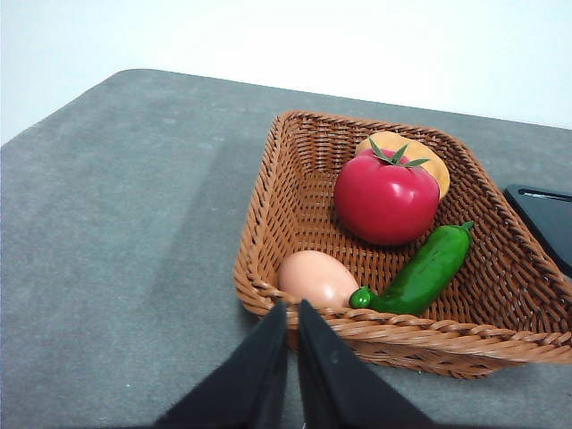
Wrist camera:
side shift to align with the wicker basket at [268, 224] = Left by 17mm
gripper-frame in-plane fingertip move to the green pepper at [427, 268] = Right by 91mm / down by 60mm
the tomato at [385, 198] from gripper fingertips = 195mm
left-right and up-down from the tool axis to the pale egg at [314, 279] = Right by 12mm / down by 50mm
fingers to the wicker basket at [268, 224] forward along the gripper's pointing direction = 138mm
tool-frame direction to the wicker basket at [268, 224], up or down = Down
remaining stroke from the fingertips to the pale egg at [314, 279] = 108mm
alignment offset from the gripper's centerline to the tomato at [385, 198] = Right by 68mm / down by 23mm
